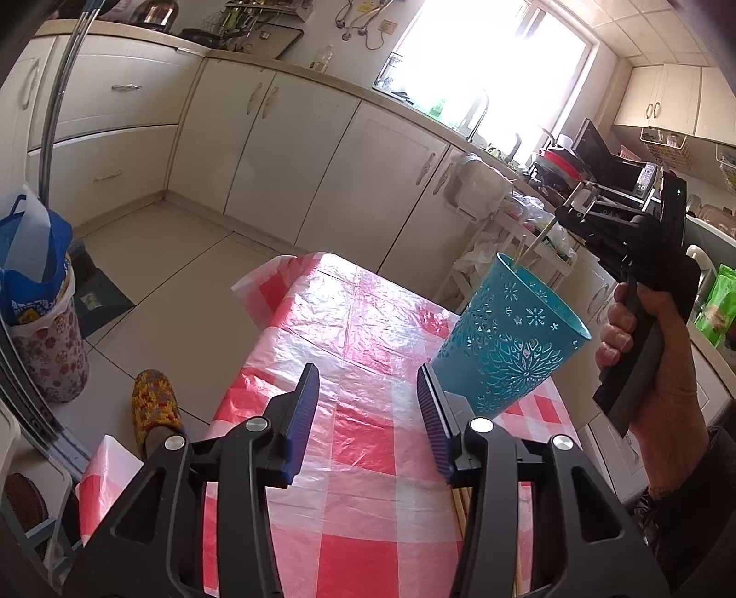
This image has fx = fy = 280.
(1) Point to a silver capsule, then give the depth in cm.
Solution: I can't see the silver capsule here.
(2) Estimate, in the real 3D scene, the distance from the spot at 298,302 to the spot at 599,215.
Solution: Approx. 32.8 cm.
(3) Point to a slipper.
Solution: 154,405
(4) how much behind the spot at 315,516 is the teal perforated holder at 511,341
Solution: Approx. 7.6 cm.
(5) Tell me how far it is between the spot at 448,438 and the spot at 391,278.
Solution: Approx. 116.8 cm.
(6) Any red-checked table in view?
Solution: Yes.
